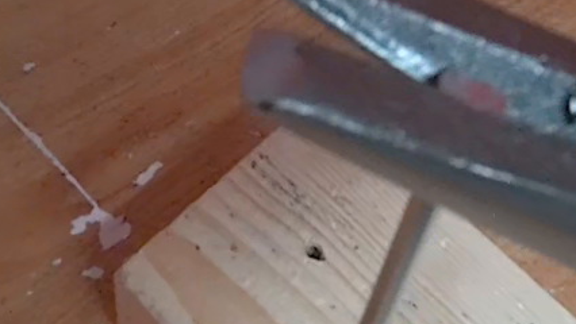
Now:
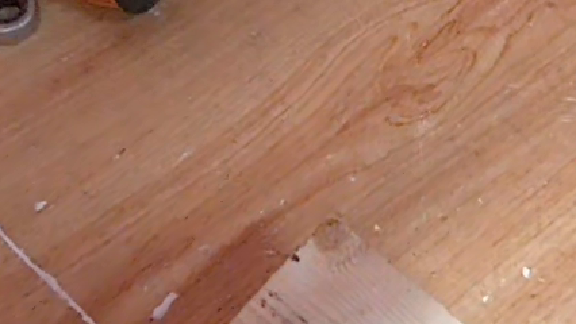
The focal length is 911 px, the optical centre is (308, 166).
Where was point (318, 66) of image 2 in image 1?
out of view
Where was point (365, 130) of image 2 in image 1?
hidden
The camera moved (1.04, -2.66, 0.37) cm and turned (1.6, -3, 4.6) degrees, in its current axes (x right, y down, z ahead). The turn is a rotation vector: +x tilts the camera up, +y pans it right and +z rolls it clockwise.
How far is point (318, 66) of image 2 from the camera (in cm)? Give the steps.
Same point in image 1: out of view, so can't triangulate
Depth by eye ≈ 33.1 cm
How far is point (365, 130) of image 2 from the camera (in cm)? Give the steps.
Same point in image 1: hidden, so can't triangulate
Depth by eye ≈ 31.7 cm
